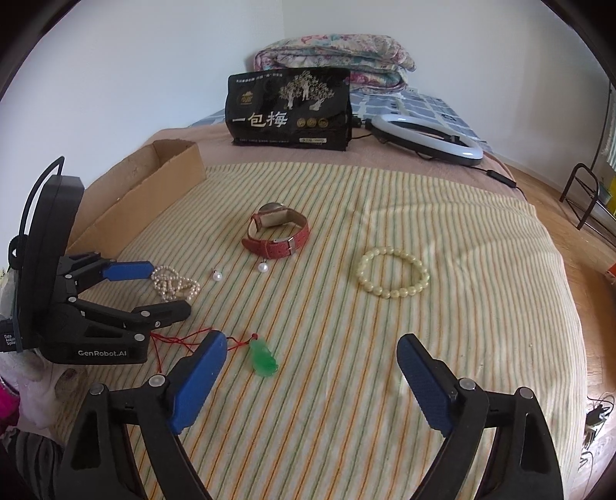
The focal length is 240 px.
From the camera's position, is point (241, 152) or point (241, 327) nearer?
point (241, 327)

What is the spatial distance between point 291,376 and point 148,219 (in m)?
0.27

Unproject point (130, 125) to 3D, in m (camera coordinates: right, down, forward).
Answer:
(-0.529, -0.419, 0.449)

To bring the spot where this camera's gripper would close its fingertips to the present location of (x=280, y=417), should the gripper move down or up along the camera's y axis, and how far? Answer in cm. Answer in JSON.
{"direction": "down", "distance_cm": 6.1}

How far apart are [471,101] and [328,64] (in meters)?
0.96

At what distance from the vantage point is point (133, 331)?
0.12 metres

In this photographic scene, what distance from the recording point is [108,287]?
20.1 cm

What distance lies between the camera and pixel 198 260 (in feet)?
0.72

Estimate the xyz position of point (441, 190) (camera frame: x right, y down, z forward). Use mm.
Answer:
(179, -105, 276)

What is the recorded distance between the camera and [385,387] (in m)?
0.14

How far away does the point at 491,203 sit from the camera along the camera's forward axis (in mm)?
261

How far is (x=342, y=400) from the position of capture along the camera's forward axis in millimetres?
137

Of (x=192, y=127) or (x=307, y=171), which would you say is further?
(x=192, y=127)

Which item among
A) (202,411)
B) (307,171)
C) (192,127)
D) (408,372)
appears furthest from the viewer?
(192,127)

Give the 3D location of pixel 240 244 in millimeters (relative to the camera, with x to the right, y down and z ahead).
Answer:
(-69, -23, 229)

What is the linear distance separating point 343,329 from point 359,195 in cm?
16.7

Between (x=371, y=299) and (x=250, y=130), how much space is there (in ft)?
1.23

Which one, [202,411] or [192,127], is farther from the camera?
[192,127]

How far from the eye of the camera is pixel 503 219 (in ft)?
0.78

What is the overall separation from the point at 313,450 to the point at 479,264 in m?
0.22

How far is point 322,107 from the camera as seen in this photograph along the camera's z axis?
323mm

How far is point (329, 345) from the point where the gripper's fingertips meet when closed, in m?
0.04

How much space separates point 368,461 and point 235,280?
17.7cm

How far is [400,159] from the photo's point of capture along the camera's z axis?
344mm

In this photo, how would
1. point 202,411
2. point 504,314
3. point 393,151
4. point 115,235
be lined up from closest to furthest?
point 202,411 → point 504,314 → point 115,235 → point 393,151

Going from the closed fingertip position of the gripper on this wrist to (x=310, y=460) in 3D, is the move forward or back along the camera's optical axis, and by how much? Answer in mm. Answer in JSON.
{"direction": "back", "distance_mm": 18}

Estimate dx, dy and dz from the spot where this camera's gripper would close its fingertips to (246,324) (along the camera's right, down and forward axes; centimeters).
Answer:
(-5.0, 0.7, 4.6)
